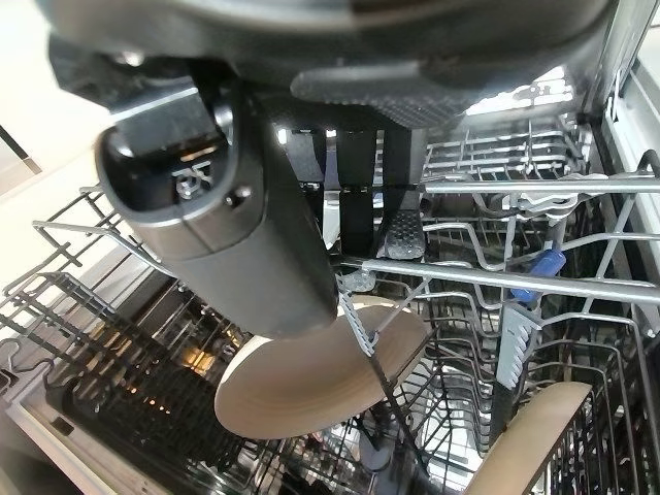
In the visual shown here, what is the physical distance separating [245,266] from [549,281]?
0.060 metres

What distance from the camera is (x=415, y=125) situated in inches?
2.74

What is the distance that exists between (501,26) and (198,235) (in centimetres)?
5.4

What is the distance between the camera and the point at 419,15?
0.138 ft

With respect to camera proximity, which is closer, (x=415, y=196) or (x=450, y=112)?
(x=450, y=112)

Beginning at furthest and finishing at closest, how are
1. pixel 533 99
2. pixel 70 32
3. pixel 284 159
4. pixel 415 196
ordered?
pixel 533 99 > pixel 415 196 > pixel 284 159 > pixel 70 32

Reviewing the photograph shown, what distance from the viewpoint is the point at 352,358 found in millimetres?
316

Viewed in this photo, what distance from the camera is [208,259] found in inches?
2.23

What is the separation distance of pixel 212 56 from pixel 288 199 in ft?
0.085

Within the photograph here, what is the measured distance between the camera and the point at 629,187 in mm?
83

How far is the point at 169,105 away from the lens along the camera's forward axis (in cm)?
4.5

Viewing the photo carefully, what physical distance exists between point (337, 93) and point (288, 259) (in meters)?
0.032

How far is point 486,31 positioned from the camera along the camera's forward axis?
1.70 inches

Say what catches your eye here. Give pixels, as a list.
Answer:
- wire rack [496,273]
- plate [308,376]

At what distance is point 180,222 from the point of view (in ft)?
0.161

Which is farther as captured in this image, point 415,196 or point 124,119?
point 415,196

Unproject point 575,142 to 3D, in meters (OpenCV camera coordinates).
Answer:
(0.255, -0.120, 0.323)

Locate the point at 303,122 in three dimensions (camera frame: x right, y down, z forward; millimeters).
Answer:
(-6, -33, 76)
